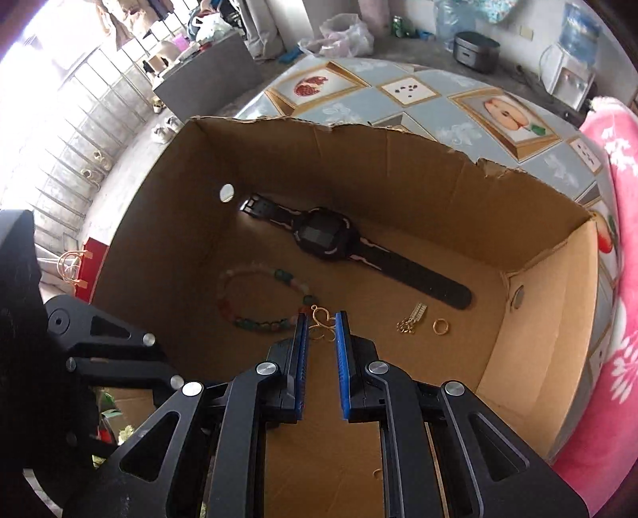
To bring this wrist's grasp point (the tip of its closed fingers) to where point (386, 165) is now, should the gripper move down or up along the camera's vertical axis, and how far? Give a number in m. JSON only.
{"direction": "up", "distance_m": 0.094}

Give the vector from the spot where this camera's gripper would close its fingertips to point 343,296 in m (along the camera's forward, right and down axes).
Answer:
(0.069, 0.013, -0.009)

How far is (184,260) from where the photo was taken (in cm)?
21.8

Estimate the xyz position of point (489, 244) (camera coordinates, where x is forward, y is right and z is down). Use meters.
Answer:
(0.149, 0.118, -0.013)

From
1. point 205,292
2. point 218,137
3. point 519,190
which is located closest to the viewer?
point 519,190

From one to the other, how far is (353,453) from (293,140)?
243 mm

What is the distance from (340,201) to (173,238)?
0.156 metres

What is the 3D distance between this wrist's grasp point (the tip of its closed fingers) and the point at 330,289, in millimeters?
75

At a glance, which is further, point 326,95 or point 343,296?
point 326,95

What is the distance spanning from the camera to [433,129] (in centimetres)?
23.4

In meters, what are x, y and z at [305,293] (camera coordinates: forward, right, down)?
(0.202, -0.017, 0.026)

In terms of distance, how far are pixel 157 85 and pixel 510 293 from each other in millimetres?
1507

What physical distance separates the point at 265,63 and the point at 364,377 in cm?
187.4

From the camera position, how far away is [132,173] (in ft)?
4.055

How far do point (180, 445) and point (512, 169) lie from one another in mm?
165

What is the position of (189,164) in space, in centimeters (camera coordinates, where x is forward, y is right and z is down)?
(18.0, -12.1, -8.7)

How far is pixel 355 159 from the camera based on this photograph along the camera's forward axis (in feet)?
0.467

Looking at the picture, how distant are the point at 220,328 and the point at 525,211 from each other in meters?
0.259

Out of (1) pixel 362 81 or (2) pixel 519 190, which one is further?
(1) pixel 362 81

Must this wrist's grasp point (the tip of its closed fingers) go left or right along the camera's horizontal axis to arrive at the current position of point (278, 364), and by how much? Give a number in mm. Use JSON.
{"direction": "left", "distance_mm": 18}

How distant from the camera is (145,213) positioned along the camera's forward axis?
6.27 inches

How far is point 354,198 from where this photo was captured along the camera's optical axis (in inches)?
7.29

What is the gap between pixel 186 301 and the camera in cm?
23.3

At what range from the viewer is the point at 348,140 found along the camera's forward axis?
0.423 feet

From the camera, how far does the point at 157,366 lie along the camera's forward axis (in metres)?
0.091

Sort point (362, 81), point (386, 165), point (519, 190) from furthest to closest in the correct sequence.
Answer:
point (362, 81), point (386, 165), point (519, 190)

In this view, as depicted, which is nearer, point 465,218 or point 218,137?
point 465,218
